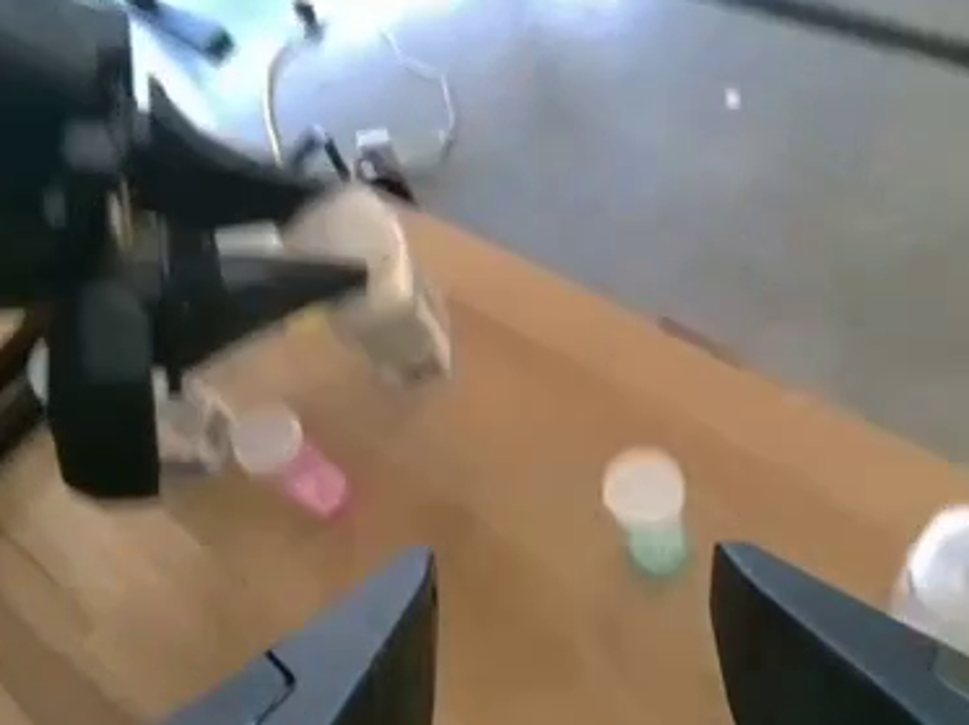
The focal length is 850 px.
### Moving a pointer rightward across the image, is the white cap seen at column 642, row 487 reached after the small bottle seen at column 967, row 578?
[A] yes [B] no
[B]

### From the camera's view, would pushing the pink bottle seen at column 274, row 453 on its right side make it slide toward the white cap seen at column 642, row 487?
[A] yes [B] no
[B]

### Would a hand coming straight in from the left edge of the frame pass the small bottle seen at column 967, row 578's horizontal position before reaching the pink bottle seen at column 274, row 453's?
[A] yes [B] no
[B]

